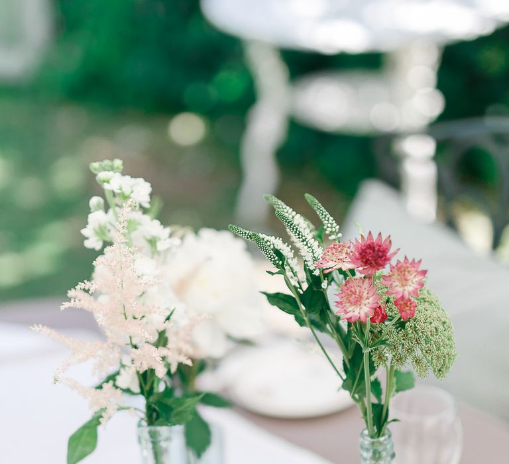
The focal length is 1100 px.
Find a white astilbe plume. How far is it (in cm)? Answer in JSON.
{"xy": [121, 321], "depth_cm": 80.5}
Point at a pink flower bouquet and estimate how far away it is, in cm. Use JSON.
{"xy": [359, 308], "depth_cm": 74.4}
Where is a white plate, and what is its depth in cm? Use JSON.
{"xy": [287, 381], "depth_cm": 113.7}
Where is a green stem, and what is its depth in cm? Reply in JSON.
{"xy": [368, 383], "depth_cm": 80.2}
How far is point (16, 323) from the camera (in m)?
1.330
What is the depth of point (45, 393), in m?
1.143
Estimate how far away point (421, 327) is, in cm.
76.7
